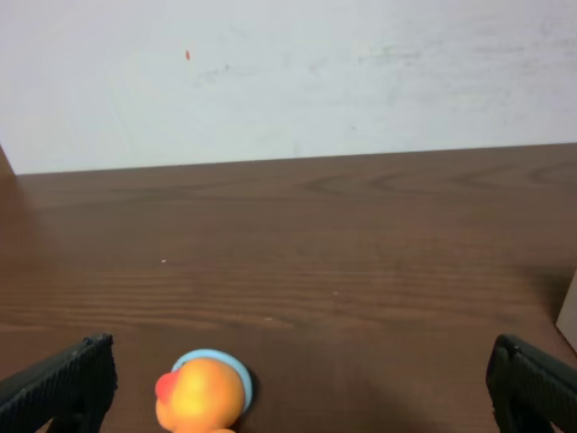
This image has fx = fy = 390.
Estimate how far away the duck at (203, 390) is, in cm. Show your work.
Actual span ≈ 6.0 cm
Edge pixels: (155, 390), (253, 390)
Span in the image = 253 - 155 = 98 px
Distance from the camera = focal length × actual span / span in the image = 390 × 6.0 / 98 = 23.9 cm
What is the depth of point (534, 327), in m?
0.302
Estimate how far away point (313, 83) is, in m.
0.544
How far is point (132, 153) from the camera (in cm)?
62.0
